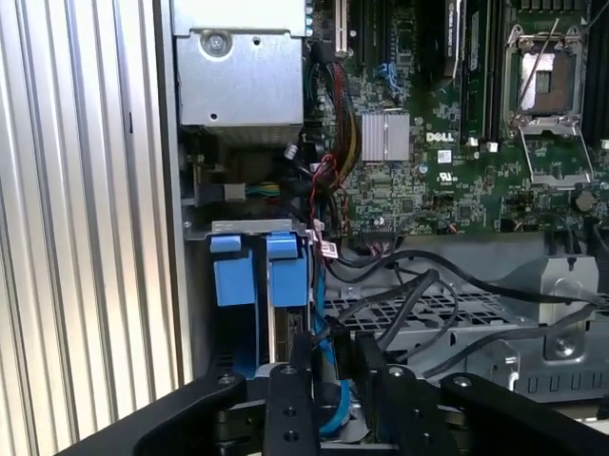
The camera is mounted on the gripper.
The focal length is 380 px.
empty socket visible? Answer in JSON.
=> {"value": true}
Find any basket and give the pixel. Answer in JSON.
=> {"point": null}
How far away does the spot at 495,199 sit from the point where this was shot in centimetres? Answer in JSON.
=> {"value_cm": 36.6}
